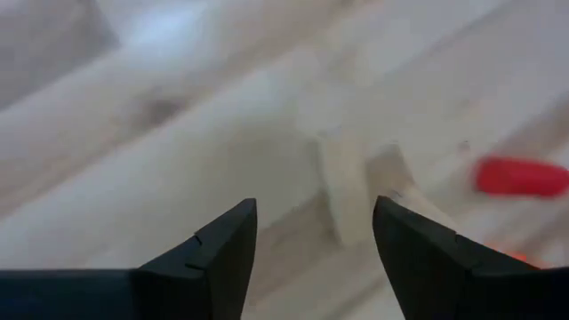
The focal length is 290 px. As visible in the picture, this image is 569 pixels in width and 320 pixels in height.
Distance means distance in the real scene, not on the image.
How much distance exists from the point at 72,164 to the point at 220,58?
3.88 inches

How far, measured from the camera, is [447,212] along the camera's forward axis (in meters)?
0.233

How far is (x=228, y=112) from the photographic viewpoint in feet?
0.555

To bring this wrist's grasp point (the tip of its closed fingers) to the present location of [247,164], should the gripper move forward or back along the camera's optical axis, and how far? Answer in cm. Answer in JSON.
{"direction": "forward", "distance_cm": 7.0}

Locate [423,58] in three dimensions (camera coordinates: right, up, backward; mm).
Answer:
(93, 72, -196)

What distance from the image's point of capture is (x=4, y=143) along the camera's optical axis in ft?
0.469

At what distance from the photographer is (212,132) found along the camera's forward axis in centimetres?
16.9

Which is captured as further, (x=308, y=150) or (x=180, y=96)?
(x=308, y=150)

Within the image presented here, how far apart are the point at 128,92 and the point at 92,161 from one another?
42 millimetres

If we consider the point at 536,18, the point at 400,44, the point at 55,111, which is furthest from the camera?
the point at 536,18

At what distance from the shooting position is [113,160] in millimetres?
158

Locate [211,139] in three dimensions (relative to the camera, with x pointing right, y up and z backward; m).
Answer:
(-0.045, 0.014, -0.170)

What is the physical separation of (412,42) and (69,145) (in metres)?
0.215

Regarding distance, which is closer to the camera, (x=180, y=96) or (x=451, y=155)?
(x=180, y=96)

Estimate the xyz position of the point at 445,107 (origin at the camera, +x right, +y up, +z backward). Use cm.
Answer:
(11.6, 4.1, -21.0)

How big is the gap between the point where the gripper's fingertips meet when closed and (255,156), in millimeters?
79

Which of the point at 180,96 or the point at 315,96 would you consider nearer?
the point at 180,96

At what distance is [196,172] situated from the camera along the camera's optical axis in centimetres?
17.2

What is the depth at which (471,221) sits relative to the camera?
243mm

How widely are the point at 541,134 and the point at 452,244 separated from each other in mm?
252

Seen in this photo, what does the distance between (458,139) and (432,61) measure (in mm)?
64

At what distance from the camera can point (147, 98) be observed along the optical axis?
0.511ft

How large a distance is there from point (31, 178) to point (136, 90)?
7.1 centimetres

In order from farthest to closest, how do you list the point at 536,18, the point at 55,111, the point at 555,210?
the point at 555,210 > the point at 536,18 > the point at 55,111

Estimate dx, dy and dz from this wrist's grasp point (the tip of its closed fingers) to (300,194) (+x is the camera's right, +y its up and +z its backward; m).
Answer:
(-0.001, -0.002, -0.084)

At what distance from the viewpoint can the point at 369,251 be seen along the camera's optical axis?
0.721 feet

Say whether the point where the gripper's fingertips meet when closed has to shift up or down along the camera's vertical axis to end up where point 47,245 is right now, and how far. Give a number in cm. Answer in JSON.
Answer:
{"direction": "down", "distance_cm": 2.7}
